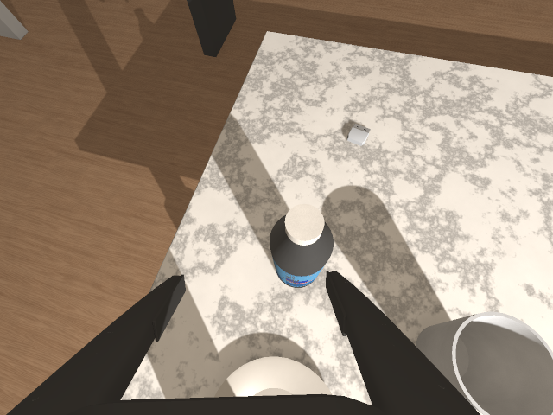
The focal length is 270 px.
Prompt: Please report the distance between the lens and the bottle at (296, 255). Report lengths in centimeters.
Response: ~22.7 centimeters

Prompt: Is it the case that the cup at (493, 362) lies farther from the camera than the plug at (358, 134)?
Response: No

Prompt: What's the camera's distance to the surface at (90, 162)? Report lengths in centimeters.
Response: ~130.4 centimeters

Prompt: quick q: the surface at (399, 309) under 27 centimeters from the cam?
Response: No

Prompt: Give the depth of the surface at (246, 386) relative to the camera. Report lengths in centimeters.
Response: ~30.8 centimeters

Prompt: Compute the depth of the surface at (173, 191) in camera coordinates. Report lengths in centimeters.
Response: ~122.6 centimeters

